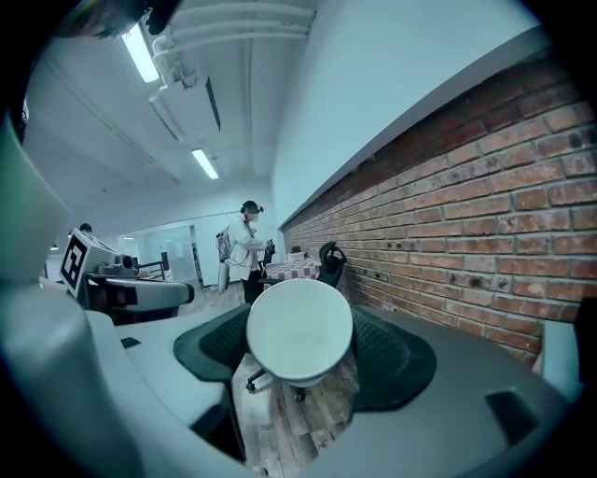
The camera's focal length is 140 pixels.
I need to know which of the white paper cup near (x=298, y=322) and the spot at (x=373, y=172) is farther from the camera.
the spot at (x=373, y=172)
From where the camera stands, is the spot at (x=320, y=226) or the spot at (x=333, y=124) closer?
the spot at (x=333, y=124)
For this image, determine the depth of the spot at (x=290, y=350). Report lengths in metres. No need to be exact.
0.07 metres
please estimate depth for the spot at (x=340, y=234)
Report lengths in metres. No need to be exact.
1.10 metres
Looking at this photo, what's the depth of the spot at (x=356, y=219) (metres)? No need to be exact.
0.87 metres
